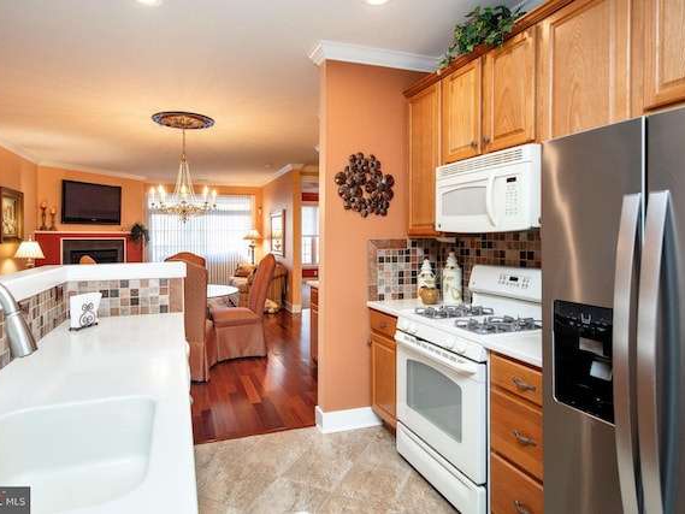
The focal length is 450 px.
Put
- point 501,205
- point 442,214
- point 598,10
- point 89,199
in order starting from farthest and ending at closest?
1. point 89,199
2. point 442,214
3. point 501,205
4. point 598,10

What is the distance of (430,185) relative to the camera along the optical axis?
2.81 m

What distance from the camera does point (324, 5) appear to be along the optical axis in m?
2.36

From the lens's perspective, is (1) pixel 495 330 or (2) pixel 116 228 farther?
(2) pixel 116 228

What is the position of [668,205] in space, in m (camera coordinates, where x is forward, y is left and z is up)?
(1.09, -0.79, 0.13)

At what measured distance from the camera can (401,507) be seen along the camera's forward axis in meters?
2.11

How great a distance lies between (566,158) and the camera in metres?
1.39

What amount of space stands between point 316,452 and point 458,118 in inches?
82.8

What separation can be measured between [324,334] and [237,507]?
1.12 m

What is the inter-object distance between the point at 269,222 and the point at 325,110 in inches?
255

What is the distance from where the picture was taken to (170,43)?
279 centimetres

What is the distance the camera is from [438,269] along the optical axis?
3.18 metres

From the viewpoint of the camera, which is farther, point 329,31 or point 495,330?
point 329,31

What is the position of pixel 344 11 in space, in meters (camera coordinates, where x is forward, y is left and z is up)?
(2.43, -0.01, 1.34)

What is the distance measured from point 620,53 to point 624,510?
4.86 ft

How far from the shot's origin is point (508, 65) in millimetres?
2150

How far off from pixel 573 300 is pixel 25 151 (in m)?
7.30

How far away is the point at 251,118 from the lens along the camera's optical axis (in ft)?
15.0

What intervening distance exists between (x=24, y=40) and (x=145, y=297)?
193 cm

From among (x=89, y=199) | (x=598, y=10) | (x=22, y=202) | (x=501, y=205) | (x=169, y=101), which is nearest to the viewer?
(x=598, y=10)

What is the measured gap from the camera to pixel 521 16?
2.07 meters

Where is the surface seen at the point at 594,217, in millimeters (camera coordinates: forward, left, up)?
(1299, -724, 114)

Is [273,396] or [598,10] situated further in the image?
[273,396]
